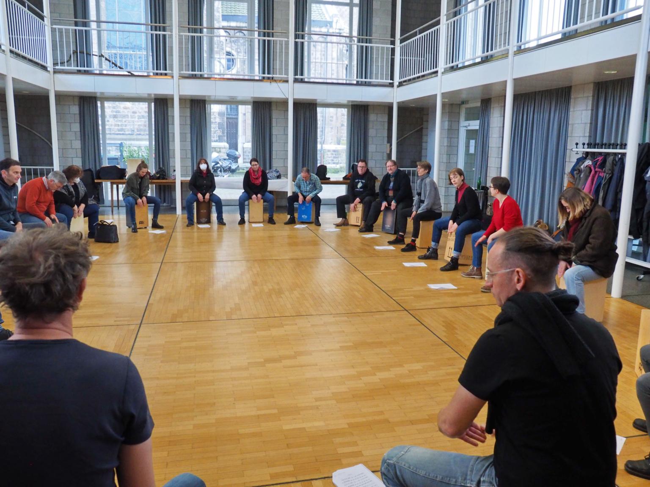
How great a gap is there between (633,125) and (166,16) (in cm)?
1052

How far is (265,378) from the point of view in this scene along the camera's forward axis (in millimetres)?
3518

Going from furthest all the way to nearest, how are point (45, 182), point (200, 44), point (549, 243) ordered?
point (200, 44) > point (45, 182) > point (549, 243)

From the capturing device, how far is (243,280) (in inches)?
238

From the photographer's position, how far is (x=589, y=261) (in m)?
4.37

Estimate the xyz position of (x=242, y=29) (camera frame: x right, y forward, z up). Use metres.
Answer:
(-1.64, 11.17, 4.25)

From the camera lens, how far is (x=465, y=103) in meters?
11.9

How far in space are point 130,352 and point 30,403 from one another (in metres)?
2.84

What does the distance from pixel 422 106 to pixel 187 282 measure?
360 inches

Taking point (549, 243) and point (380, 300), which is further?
point (380, 300)

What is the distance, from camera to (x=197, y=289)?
5602 mm

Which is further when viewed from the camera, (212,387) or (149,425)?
(212,387)

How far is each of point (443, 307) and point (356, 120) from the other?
29.8ft

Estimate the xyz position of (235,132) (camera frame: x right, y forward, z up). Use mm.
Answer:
(-2114, 13211, 2601)

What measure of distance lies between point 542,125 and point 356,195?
3.25 metres

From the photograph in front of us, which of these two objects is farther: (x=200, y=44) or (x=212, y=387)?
(x=200, y=44)

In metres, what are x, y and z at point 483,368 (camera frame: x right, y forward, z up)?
(0.42, 1.49, -0.33)

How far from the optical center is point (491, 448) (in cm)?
274

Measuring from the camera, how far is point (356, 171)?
385 inches

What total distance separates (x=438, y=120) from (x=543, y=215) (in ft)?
7.64

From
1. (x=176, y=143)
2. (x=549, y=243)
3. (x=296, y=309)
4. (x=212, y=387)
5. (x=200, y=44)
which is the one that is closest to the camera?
(x=549, y=243)

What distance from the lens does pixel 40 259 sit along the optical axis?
1.27 metres

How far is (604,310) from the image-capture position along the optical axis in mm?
5055
